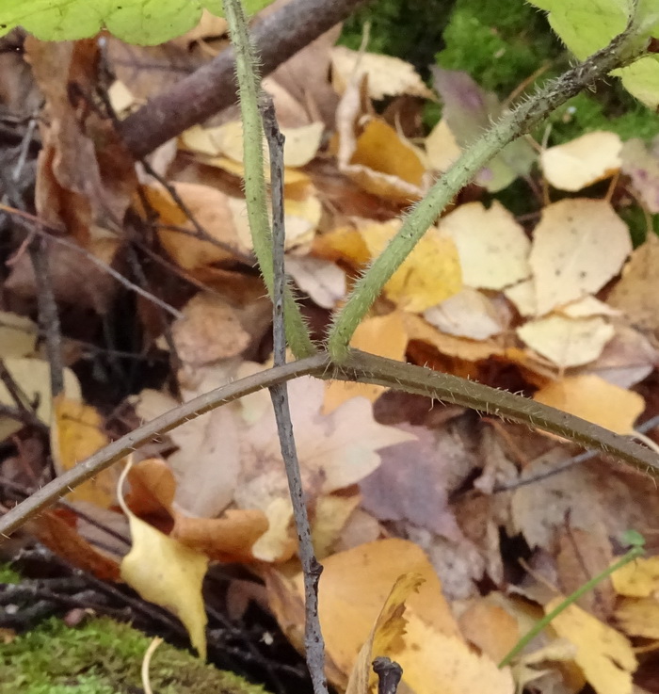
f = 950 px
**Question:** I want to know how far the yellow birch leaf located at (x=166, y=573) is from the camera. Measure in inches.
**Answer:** 9.3

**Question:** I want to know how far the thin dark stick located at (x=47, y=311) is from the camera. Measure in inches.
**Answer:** 11.1

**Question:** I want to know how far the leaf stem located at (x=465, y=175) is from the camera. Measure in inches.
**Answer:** 7.8

